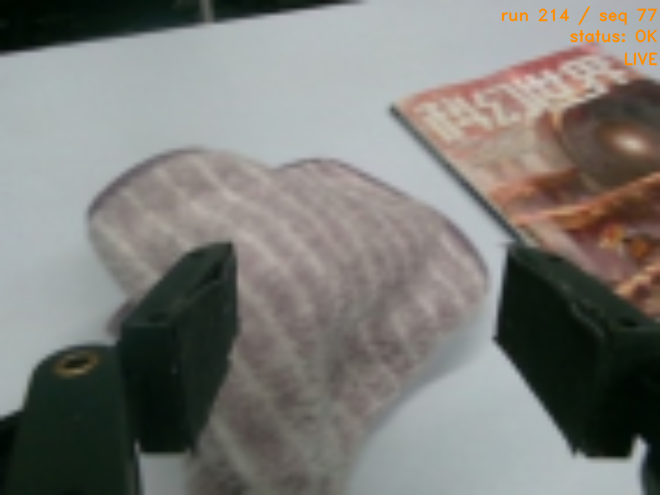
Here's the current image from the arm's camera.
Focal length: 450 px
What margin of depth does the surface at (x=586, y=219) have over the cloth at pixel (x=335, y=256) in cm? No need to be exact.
8 cm behind.
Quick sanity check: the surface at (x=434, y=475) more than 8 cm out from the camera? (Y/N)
Y.
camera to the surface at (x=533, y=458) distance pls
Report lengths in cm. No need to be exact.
It's 17 cm away.
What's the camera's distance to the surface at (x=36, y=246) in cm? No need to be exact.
It's 22 cm away.
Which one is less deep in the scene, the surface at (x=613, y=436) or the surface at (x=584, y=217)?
That would be the surface at (x=613, y=436).
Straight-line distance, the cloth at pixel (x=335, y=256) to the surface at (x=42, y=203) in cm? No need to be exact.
My estimate is 18 cm.
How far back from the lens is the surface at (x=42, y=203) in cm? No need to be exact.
Close to 24 cm.
